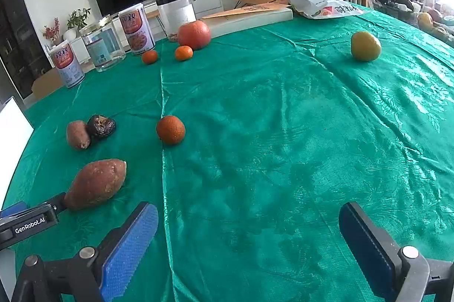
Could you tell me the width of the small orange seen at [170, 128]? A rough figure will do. It measures about 0.03 m.
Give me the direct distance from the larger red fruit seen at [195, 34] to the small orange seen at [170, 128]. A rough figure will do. approx 0.26 m
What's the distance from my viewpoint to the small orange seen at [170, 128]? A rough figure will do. Roughly 0.22 m.
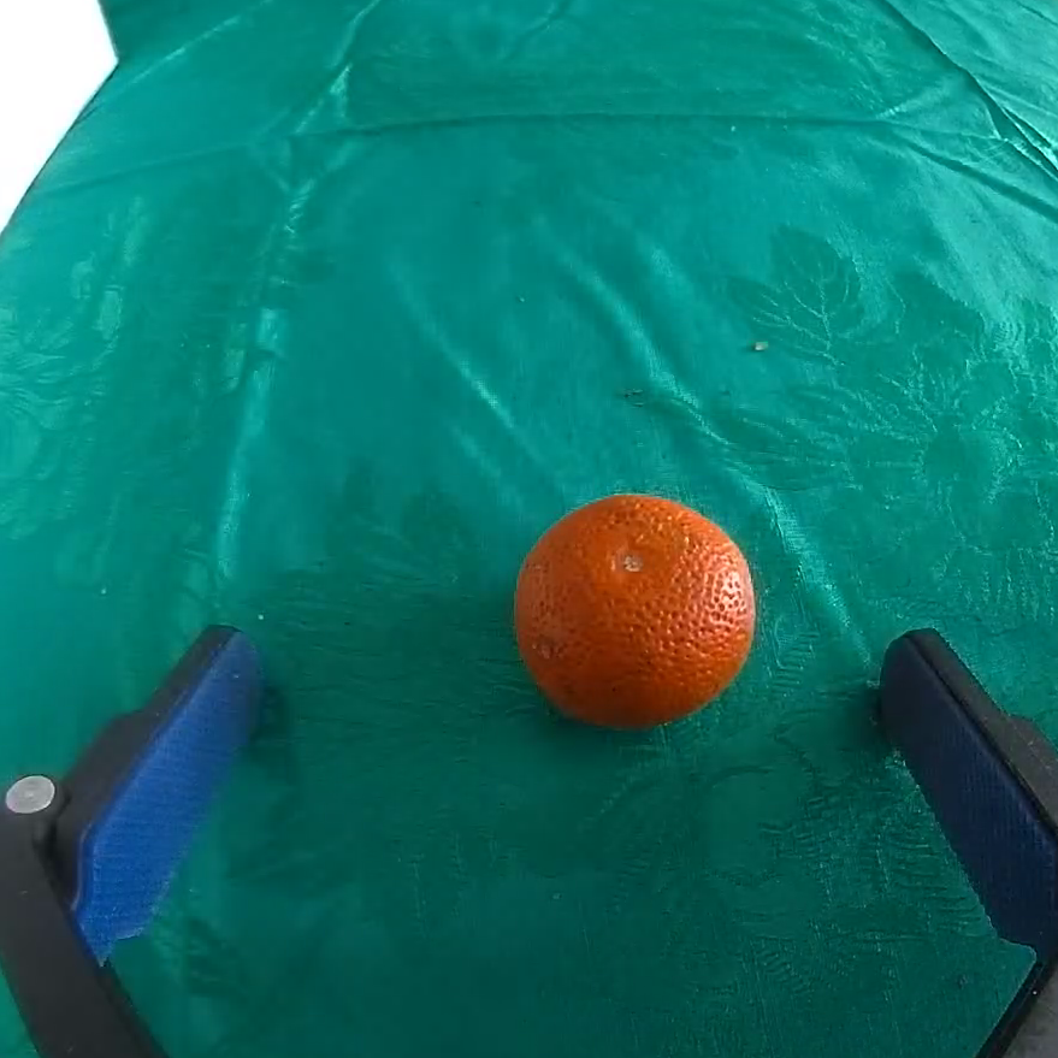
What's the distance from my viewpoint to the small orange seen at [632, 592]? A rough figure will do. Roughly 0.09 m.
